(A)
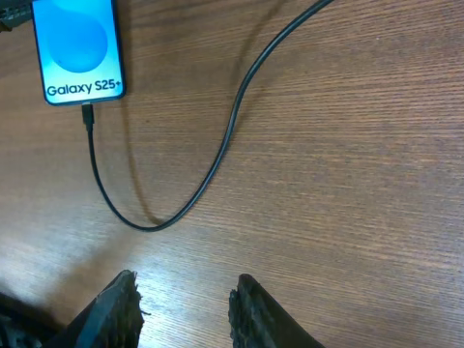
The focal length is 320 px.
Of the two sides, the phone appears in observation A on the left.
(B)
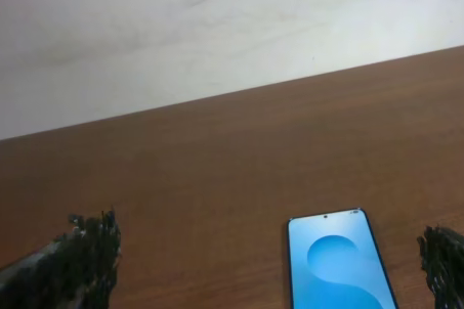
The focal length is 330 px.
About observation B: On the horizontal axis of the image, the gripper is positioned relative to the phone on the left.
